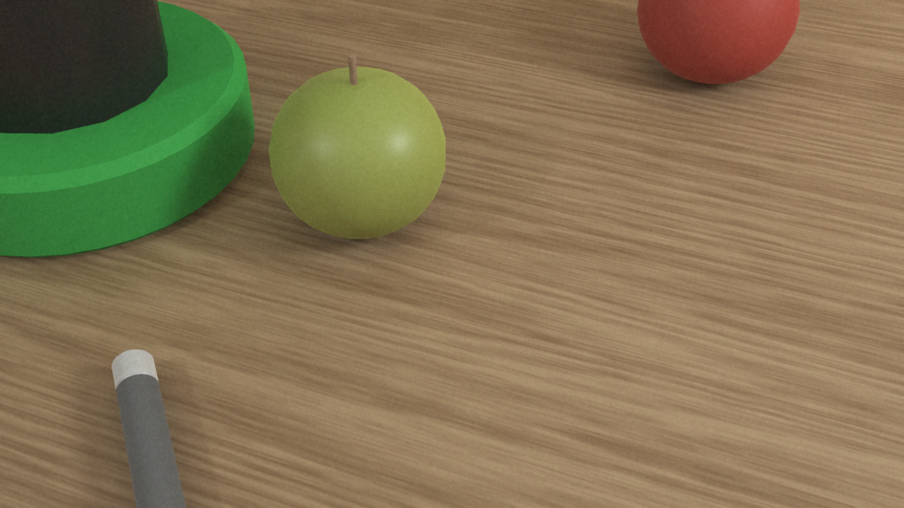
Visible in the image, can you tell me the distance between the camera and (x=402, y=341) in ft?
1.061

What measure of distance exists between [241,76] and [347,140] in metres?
0.082

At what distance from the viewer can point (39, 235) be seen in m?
0.342

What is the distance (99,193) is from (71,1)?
0.205ft

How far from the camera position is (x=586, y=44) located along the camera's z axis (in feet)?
1.536

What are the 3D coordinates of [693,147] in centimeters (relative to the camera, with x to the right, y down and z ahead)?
(9.7, -4.2, 40.6)

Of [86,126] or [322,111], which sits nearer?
[322,111]

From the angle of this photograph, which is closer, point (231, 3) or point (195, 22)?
point (195, 22)

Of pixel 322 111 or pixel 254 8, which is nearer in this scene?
pixel 322 111

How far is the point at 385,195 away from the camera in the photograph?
1.081 ft

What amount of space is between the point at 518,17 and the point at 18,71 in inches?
9.39

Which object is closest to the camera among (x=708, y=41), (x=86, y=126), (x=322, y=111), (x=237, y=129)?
(x=322, y=111)

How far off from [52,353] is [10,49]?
0.099 metres

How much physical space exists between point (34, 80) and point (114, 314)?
0.269 feet

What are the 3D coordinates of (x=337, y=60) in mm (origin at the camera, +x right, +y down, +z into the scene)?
(-51, -87, 456)

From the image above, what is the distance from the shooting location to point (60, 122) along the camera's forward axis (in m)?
0.348

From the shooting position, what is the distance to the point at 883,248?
0.360 meters

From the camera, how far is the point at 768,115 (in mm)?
424

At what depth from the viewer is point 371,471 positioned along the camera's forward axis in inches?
11.22

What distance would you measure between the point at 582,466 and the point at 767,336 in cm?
8.2

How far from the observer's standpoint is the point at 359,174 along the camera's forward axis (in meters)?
0.324

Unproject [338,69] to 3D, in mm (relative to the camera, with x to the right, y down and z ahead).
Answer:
(-39, -63, 346)

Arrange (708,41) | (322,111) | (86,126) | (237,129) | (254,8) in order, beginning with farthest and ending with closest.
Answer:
(254,8)
(708,41)
(237,129)
(86,126)
(322,111)
